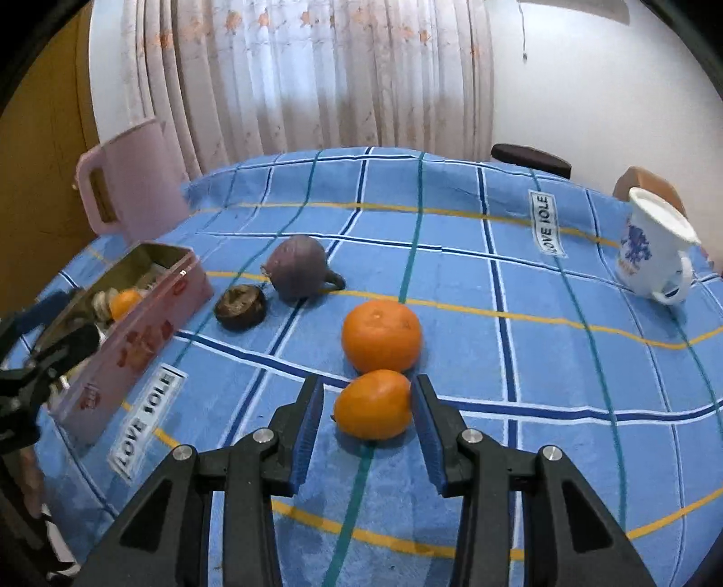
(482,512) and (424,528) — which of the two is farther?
(424,528)

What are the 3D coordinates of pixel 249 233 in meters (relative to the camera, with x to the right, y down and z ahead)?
(-0.144, -0.098, 0.318)

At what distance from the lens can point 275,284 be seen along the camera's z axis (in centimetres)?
19.8

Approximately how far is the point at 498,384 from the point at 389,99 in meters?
1.52

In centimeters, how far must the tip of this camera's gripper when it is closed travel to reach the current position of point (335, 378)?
3.8

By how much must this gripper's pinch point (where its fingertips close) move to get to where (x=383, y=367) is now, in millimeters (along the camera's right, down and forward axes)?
(9, -6, 17)

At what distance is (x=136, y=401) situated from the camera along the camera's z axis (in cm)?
14.8

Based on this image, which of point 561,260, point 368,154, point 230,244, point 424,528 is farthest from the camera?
point 368,154

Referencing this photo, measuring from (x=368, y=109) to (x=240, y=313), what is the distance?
1.35 m

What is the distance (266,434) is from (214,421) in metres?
0.10

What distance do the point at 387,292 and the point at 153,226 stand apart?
1.409 feet

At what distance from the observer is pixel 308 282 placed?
0.20 m

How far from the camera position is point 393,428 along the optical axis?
0.391 ft

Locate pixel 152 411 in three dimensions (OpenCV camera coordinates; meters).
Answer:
(-0.148, 0.071, 0.143)

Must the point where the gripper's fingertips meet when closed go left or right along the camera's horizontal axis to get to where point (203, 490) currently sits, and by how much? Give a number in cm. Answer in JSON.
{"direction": "left", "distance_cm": 5.0}

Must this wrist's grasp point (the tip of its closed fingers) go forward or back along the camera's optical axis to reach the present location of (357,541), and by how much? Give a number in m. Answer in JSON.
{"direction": "back", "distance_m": 0.035}

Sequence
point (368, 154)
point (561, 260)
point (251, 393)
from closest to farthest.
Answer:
point (251, 393) < point (561, 260) < point (368, 154)

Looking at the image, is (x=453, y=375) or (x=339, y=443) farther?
(x=453, y=375)

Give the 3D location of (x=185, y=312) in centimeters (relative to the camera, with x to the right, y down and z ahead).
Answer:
(-15.7, 0.1, 20.6)

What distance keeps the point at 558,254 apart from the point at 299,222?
0.30 meters

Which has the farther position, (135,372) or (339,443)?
(135,372)

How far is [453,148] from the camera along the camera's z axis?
5.502 ft

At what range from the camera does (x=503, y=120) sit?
1712 millimetres

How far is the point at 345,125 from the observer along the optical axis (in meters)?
1.15

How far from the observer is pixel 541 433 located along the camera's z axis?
0.388 ft

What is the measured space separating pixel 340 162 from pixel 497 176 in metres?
0.21

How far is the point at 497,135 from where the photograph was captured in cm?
183.0
